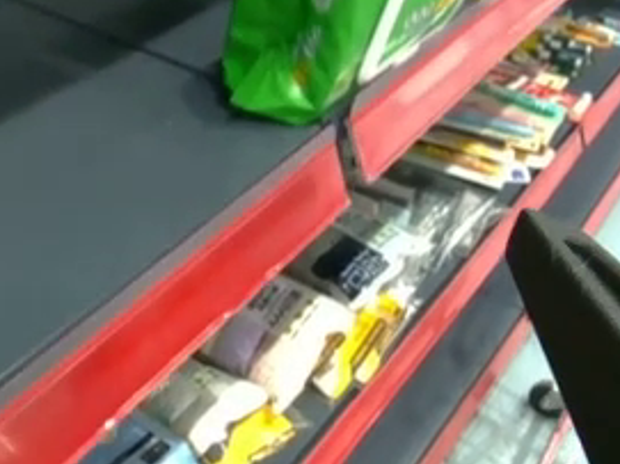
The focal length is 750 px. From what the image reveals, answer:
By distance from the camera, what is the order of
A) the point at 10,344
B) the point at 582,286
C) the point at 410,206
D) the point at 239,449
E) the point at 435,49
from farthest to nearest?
the point at 410,206, the point at 239,449, the point at 435,49, the point at 10,344, the point at 582,286

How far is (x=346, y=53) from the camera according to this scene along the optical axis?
40.0 centimetres

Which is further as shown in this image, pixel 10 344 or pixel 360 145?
pixel 360 145

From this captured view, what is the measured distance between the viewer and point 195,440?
27.68 inches

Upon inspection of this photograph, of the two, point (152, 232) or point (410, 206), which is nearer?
point (152, 232)

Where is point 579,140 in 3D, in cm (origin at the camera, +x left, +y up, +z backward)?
(-40.8, 14.0, -128.2)

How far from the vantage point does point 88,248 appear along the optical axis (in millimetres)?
333

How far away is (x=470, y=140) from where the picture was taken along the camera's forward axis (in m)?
1.156

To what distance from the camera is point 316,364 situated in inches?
31.50

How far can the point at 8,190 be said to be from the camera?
1.182ft

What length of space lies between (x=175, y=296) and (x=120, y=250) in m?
0.032

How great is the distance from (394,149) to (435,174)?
2.008 feet

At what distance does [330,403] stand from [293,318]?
99 mm

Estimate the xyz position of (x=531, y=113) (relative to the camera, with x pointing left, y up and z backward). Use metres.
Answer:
(-0.327, 0.179, -1.244)

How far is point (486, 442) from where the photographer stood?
141.2 cm

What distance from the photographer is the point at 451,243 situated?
991 mm

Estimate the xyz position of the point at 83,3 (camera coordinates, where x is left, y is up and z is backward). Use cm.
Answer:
(16.3, 16.4, -53.0)

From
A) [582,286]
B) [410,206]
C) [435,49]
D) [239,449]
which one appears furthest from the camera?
[410,206]

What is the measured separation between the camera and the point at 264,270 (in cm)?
39.0

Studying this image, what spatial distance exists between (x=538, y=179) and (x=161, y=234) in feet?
2.949

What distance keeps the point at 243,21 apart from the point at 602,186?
1.441 metres

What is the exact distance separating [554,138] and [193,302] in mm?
987
